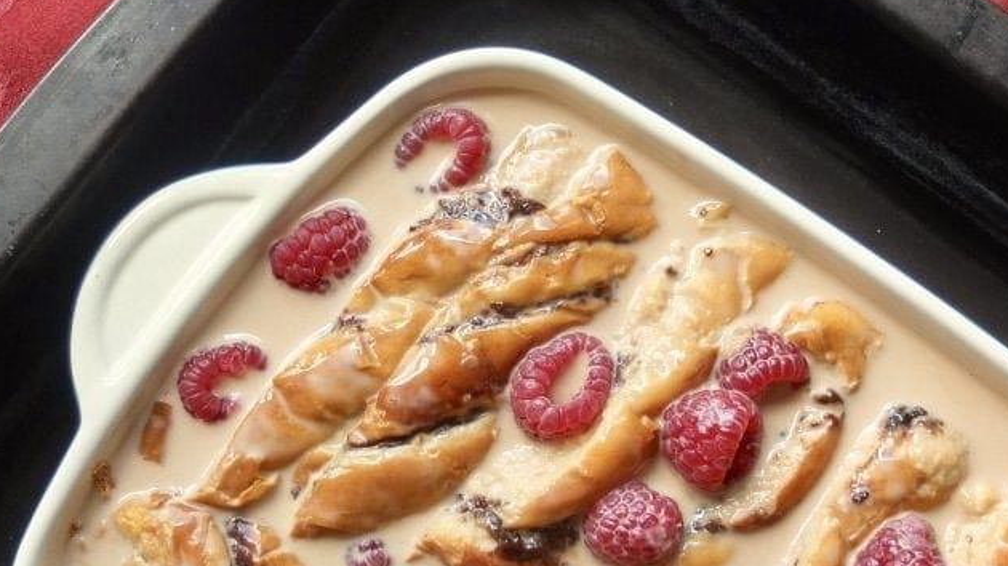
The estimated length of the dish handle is 0.057 meters.
